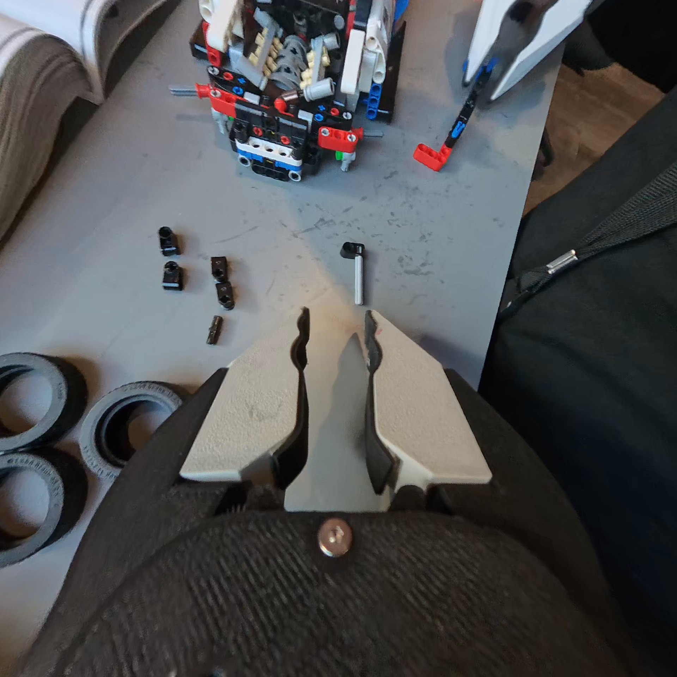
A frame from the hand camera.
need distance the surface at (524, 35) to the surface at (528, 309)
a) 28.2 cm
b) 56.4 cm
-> a) 28.2 cm
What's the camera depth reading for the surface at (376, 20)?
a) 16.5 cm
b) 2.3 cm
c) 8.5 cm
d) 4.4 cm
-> a) 16.5 cm
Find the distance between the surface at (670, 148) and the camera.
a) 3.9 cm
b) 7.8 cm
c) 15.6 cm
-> c) 15.6 cm
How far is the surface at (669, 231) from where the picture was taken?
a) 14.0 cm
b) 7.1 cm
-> a) 14.0 cm
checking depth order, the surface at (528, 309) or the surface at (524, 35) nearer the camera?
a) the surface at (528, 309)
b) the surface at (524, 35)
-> a) the surface at (528, 309)
